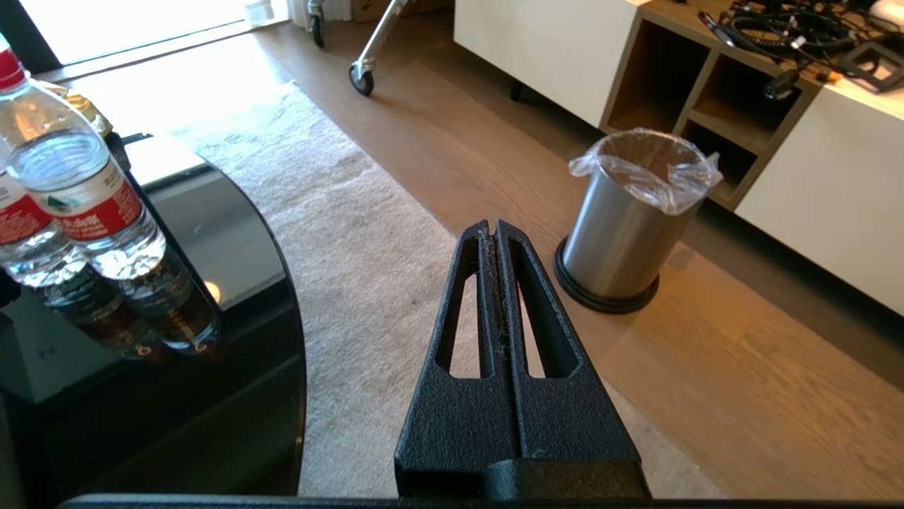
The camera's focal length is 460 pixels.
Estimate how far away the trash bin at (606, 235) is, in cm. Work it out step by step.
Real size ≈ 36.5 cm
Endpoints: (570, 296), (667, 134)
Apparent size = sqrt((667 - 570)^2 + (296 - 134)^2) = 189 px
Distance from the camera = focal length * real size / apparent size = 460 * 36.5 / 189 = 88.8 cm
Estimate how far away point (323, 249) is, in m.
1.044
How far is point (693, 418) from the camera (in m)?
0.825
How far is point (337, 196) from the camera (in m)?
1.159
